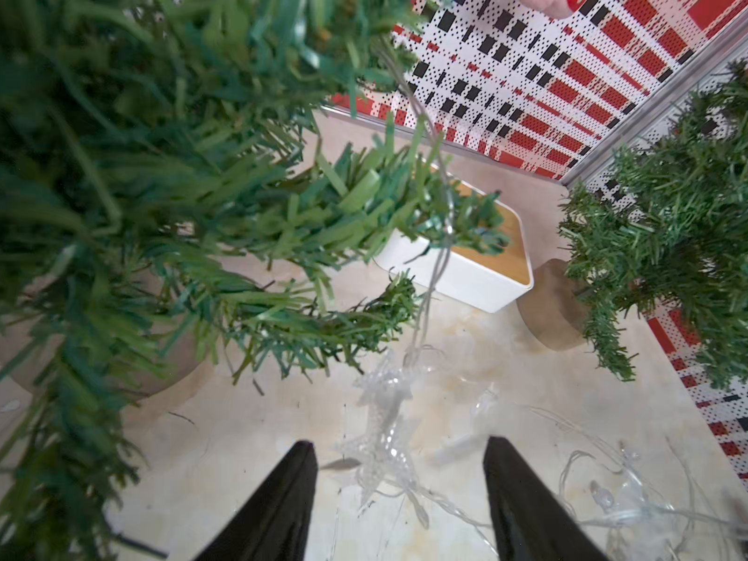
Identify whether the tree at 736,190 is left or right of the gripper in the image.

right

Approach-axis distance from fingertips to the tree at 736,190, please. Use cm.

17.7

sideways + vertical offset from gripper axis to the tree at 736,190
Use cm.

right 25.4, up 3.6

